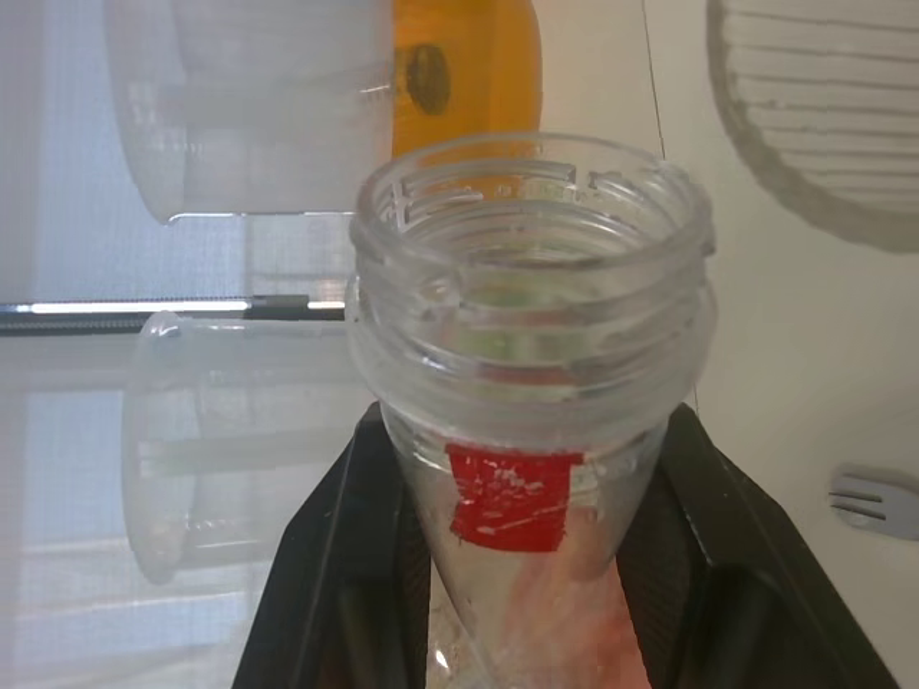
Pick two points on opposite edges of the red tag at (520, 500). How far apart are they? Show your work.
Physical size: about 1.2 cm
Endpoints: (459, 496), (568, 504)
Apparent size = sqrt((568 - 459)^2 + (504 - 496)^2) = 109 px
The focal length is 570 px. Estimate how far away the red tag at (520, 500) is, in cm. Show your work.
Distance from the camera = focal length * physical size / apparent size = 570 * 1.2 / 109 = 6.3 cm
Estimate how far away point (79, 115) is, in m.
0.771
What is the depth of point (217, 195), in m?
0.364
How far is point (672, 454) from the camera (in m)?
0.066
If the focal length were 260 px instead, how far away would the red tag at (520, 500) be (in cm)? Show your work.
Distance from the camera = focal length * physical size / apparent size = 260 * 1.2 / 109 = 2.9 cm
